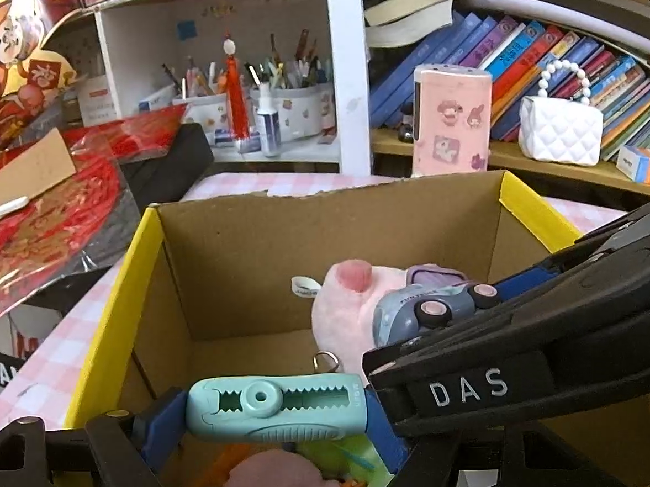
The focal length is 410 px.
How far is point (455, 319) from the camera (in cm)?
15.4
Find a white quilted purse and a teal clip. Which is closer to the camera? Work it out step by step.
White quilted purse: pixel (558, 130), depth: about 41.3 cm
Teal clip: pixel (267, 409), depth: about 13.5 cm
Depths: 13.5 < 41.3
Closer: teal clip
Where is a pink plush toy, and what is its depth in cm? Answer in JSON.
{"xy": [349, 295], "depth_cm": 22.1}
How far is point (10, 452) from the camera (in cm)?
7.7
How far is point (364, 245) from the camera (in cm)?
26.2
